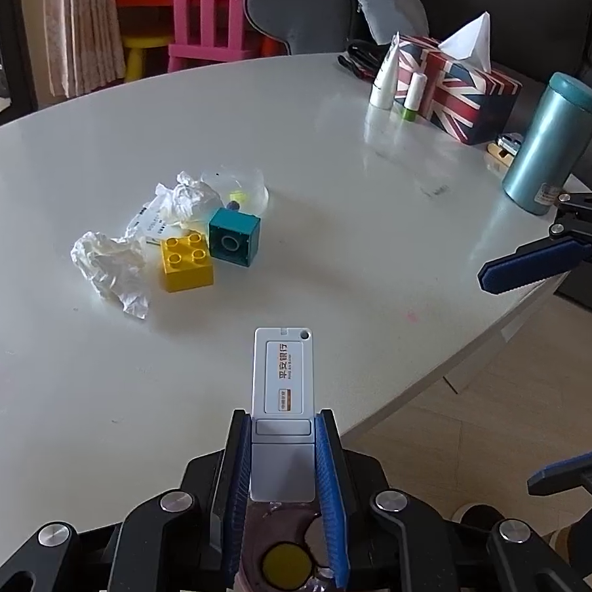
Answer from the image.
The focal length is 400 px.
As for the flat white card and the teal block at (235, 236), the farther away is the teal block.
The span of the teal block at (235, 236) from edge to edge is 1.4 inches.
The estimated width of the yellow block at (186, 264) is 1.3 inches.
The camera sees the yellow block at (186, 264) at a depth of 10.0 inches.
